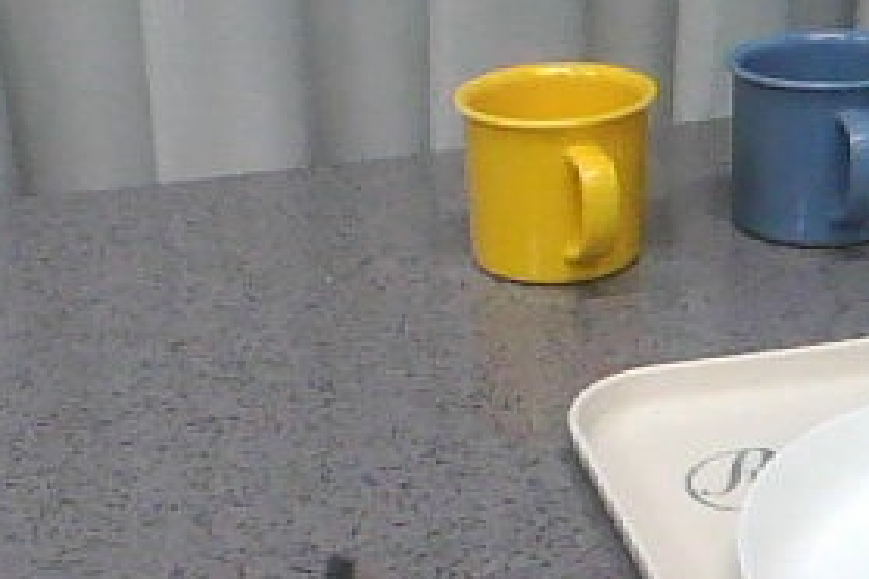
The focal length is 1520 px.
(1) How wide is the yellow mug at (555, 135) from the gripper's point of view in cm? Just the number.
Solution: 6.6
